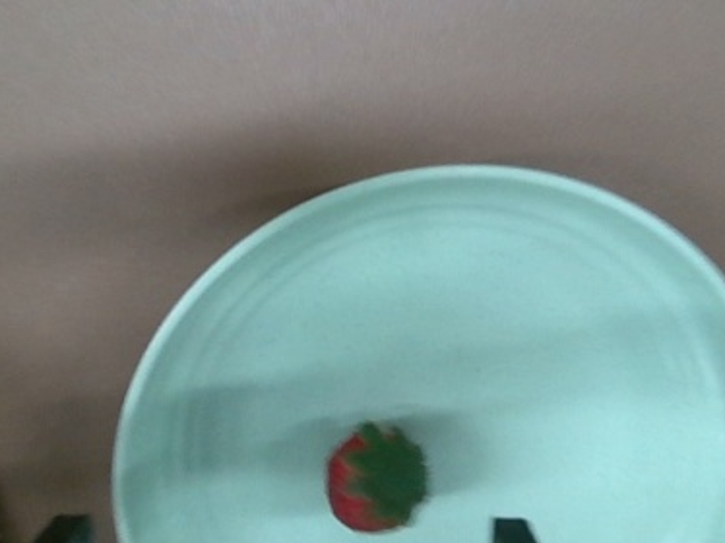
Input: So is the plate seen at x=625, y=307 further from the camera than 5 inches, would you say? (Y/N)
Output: Y
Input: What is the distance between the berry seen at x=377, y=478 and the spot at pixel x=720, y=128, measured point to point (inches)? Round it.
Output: About 6 inches
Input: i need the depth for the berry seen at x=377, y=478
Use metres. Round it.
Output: About 0.21 metres
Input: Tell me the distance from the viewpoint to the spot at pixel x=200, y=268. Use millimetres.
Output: About 225 millimetres
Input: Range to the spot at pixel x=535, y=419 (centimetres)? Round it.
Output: About 24 centimetres
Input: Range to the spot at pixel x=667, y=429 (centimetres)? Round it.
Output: About 24 centimetres
